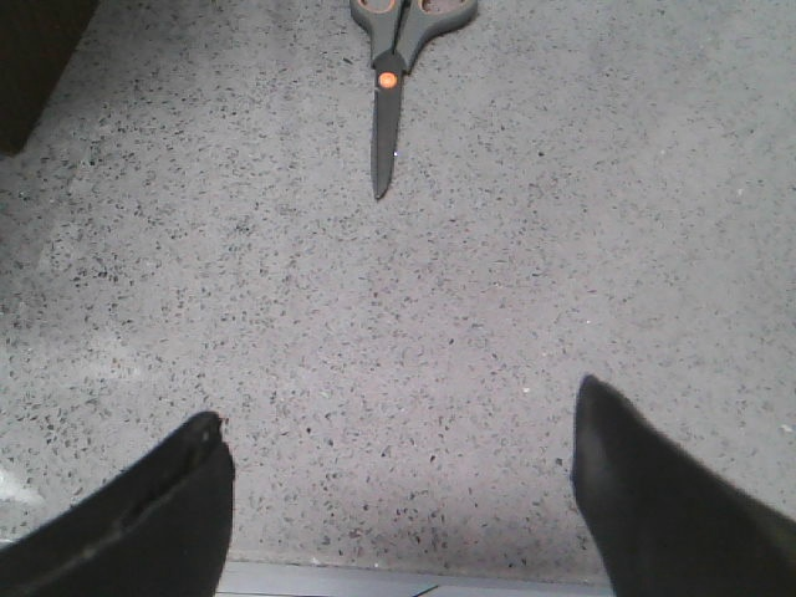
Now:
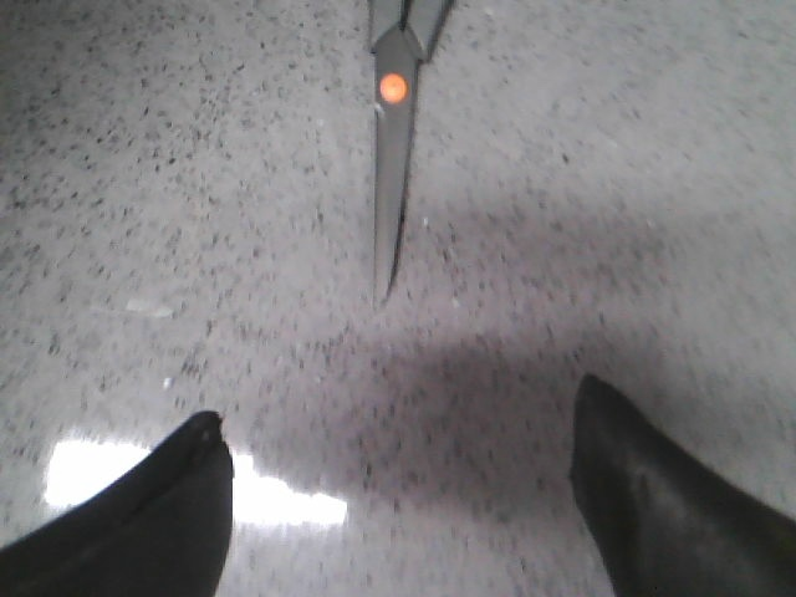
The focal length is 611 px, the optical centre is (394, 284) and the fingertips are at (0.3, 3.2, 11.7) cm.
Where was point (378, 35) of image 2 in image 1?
[376, 55]
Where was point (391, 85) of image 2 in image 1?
[386, 77]
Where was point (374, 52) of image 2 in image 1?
[374, 67]
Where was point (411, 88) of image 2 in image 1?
[399, 83]
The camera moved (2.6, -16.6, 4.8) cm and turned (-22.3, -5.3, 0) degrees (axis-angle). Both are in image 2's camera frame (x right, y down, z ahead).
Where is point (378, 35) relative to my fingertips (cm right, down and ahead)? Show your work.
Match in image 1: (376, 55)
Lens distortion: small
Corrected for the turn = (376, 55) rotated by (22.3, 5.3, 0) degrees = (436, -284)
Shift in y = -284 - 35 = -319 px
Pixels from centre = -284 - 284 = -568 px
Depth = (focal length · move down - pixels from centre · move ahead) / shift = (611 · (-16.6) - (-568) · 4.8) / (-319) = (-10142.6 - (-2726.4)) / (-319) = -7416.2 / (-319) = 23.2 cm
Right of the camera = (x - centre x) · depth / focal length = (378 - 394) · 23.2 / 611 = -0.6 cm
Down from the camera = (y - centre y) · depth / focal length = (35 - 284) · 23.2 / 611 = -9.5 cm
From the fingertips = (right, down, depth) - fingertips = (-0.6, -9.5, 23.2) - (0.3, 3.2, 11.7) = (-0.9, -12.7, 11.5) cm
If I closed now, would that point be between the fingertips? no
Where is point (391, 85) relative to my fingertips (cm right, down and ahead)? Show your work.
Match in image 1: (386, 77)
Lens distortion: small
Corrected for the turn = (386, 77) rotated by (22.3, 5.3, 0) degrees = (449, -249)
Shift in y = -249 - 85 = -334 px
Pixels from centre = -249 - 284 = -533 px
Depth = (focal length · move down - pixels from centre · move ahead) / shift = (611 · (-16.6) - (-533) · 4.8) / (-334) = (-10142.6 - (-2558.4)) / (-334) = -7584.2 / (-334) = 22.7 cm
Right of the camera = (x - centre x) · depth / focal length = (391 - 394) · 22.7 / 611 = -0.1 cm
Down from the camera = (y - centre y) · depth / focal length = (85 - 284) · 22.7 / 611 = -7.4 cm
From the fingertips = (right, down, depth) - fingertips = (-0.1, -7.4, 22.7) - (0.3, 3.2, 11.7) = (-0.4, -10.6, 11.0) cm
If I closed now, would that point be between the fingertips? no
